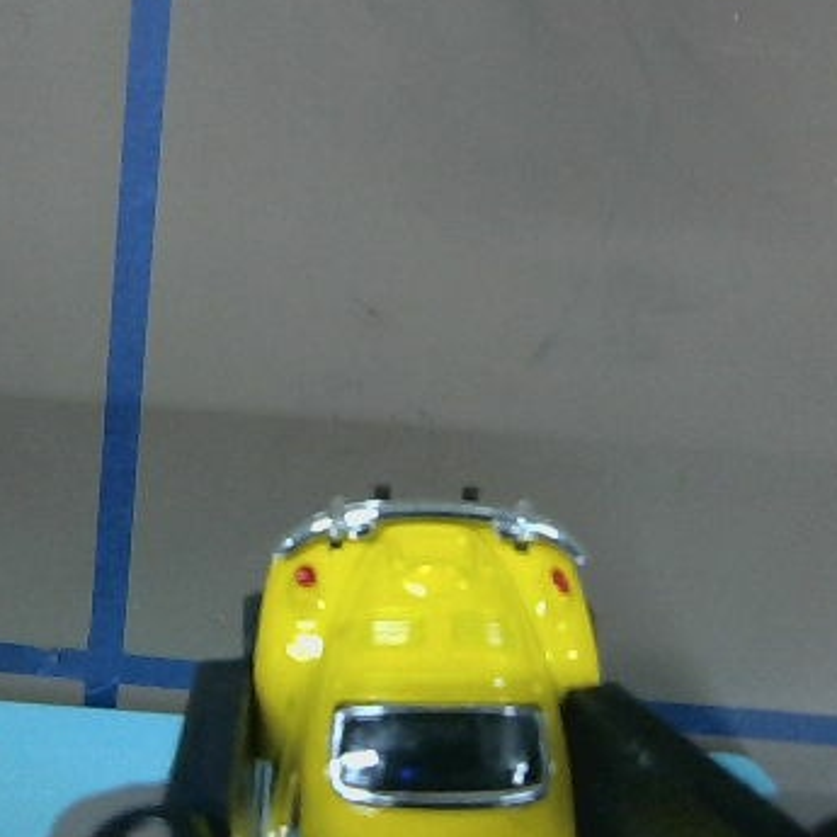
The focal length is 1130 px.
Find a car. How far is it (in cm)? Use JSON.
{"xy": [425, 627], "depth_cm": 14.2}
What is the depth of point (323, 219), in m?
0.305
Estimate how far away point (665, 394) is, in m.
0.316
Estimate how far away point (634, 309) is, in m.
0.310
